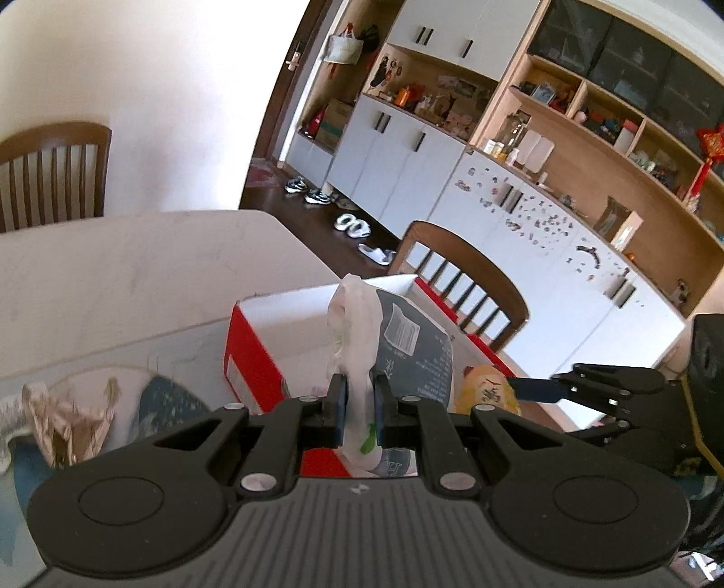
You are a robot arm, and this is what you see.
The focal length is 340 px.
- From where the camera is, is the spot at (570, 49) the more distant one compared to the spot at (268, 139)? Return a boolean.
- False
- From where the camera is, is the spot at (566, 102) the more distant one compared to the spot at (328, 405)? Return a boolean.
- True
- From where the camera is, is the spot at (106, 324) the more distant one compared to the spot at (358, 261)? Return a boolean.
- False
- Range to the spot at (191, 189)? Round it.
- ~1.2 m.
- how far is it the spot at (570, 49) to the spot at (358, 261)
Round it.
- ~2.0 m.
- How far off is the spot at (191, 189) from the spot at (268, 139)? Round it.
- ~2.0 m.
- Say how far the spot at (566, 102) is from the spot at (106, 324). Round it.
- ~2.2 m.
